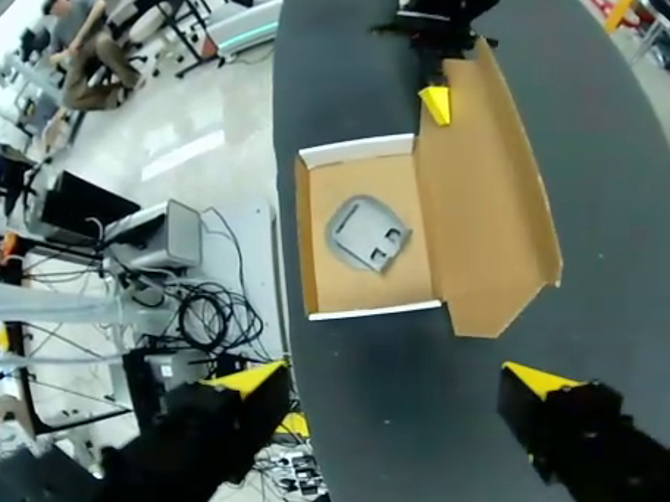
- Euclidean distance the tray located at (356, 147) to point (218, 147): 129.5 centimeters
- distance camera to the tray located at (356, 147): 35.3 centimeters
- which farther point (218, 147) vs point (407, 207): point (218, 147)
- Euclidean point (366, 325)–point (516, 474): 29.4 centimeters
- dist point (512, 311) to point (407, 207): 20.6 centimeters
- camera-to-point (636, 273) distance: 27.6 centimeters
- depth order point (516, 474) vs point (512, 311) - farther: point (516, 474)
